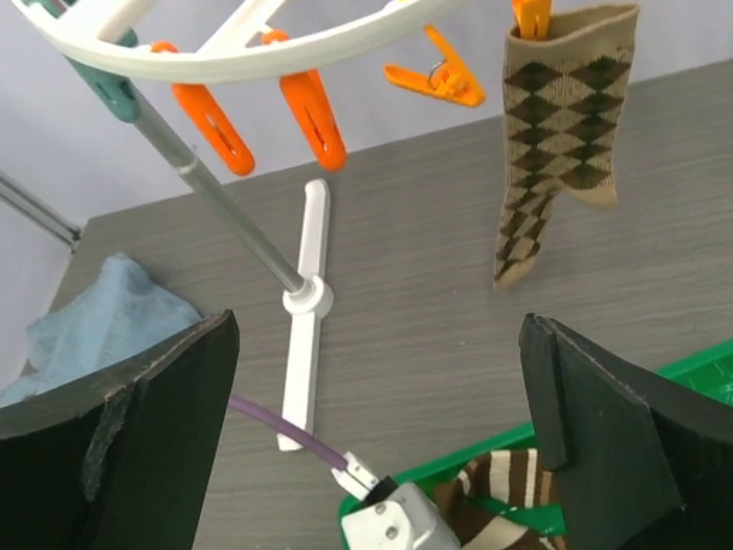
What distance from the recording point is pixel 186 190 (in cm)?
92.1

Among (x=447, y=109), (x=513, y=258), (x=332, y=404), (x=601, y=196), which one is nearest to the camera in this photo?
(x=601, y=196)

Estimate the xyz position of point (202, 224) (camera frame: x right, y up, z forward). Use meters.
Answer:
(-0.254, 0.078, 0.869)

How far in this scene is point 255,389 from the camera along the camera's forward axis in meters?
0.663

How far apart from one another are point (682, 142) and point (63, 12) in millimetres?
601

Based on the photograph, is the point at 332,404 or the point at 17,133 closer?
the point at 332,404

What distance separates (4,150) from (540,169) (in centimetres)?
84.8

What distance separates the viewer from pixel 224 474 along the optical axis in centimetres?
61.9

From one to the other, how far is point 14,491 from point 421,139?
74.8 centimetres

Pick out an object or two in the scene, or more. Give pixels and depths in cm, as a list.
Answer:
- sock (555, 124): 36.0 cm
- orange clip (529, 7): 27.1 cm

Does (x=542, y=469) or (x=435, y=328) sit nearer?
(x=542, y=469)

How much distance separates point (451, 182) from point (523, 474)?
38.3 cm

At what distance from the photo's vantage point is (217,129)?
0.946 ft

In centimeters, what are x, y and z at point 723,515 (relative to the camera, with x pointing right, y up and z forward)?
(4.1, -2.8, 6.2)

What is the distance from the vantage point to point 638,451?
84 millimetres

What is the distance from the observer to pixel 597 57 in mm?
306

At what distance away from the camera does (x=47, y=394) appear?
0.093 metres

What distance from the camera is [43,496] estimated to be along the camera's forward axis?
0.071 meters
